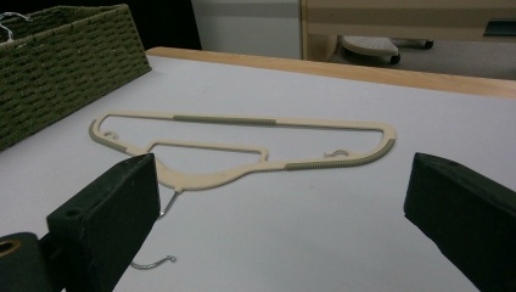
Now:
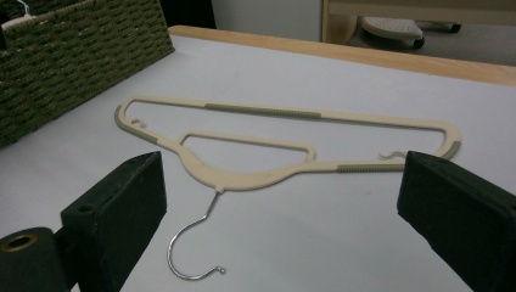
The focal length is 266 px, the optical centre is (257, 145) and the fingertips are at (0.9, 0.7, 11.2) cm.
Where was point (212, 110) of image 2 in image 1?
[179, 121]
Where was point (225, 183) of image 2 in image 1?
[184, 183]
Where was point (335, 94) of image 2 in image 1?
[292, 103]
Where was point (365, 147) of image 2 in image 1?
[312, 148]
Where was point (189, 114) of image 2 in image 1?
[158, 126]
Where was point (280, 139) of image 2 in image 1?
[238, 144]
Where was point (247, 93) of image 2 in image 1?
[213, 105]
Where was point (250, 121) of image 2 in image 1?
[212, 129]
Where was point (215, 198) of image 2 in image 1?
[173, 197]
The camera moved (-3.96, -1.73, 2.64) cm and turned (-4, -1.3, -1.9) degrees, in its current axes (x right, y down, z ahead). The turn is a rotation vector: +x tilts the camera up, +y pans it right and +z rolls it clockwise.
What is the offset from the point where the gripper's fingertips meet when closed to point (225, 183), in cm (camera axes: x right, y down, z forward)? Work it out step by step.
Match in image 1: (184, 183)
Lens distortion: small
Without the rotation = (184, 183) rotated by (4, 1.3, 1.9) degrees = (190, 162)
Parallax in x = 190 - 225 = -35 px
Pixels from centre = 190 - 257 = -67 px
Depth = (focal length · move right - pixels from centre · move ahead) / parallax = (266 · (-3.96) - (-67) · 2.64) / (-35) = (-1053.36 - (-176.88)) / (-35) = -876.48 / (-35) = 25.0 cm
Right of the camera = (x - centre x) · depth / focal length = (225 - 257) · 25.0 / 266 = -3.0 cm
Down from the camera = (y - centre y) · depth / focal length = (183 - 145) · 25.0 / 266 = 3.6 cm
From the fingertips = (right, down, depth) - fingertips = (-3.0, 3.6, 25.0) - (0.9, 0.7, 11.2) = (-3.9, 2.9, 13.8) cm
If I closed now, would that point be between the fingertips? no
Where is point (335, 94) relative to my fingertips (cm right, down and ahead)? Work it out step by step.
Match in image 1: (292, 103)
Lens distortion: small
Without the rotation = (292, 103) rotated by (4, 1.3, 1.9) degrees = (300, 85)
Parallax in x = 300 - 335 = -35 px
Pixels from centre = 300 - 257 = 43 px
Depth = (focal length · move right - pixels from centre · move ahead) / parallax = (266 · (-3.96) - 43 · 2.64) / (-35) = (-1053.36 - 113.52) / (-35) = -1166.88 / (-35) = 33.3 cm
Right of the camera = (x - centre x) · depth / focal length = (335 - 257) · 33.3 / 266 = 9.8 cm
Down from the camera = (y - centre y) · depth / focal length = (94 - 145) · 33.3 / 266 = -6.4 cm
From the fingertips = (right, down, depth) - fingertips = (9.8, -6.4, 33.3) - (0.9, 0.7, 11.2) = (8.9, -7.1, 22.1) cm
If I closed now, would that point be between the fingertips? no
